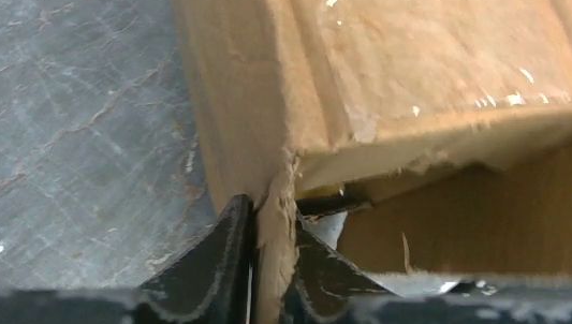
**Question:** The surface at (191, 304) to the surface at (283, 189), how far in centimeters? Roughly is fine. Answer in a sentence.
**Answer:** I'd say 3 cm.

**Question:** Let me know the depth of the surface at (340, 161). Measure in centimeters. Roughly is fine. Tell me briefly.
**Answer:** Roughly 10 cm from the viewpoint.

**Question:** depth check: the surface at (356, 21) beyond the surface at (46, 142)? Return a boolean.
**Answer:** False

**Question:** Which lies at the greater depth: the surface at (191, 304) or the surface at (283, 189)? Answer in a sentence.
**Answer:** The surface at (283, 189), it's more distant.

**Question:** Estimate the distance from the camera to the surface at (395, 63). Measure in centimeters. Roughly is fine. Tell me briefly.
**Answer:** 10 cm from the camera.

